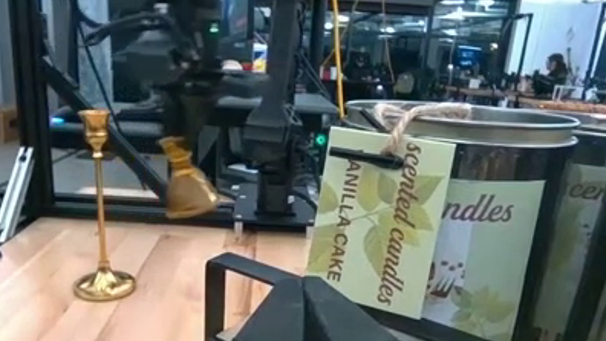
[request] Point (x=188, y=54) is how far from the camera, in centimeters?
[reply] 49.6
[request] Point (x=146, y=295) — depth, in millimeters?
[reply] 516
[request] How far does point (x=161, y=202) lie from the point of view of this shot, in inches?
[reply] 30.7
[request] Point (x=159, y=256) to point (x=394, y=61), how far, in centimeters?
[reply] 486.7
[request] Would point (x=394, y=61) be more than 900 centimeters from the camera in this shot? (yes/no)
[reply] No
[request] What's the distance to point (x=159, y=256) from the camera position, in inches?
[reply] 24.5
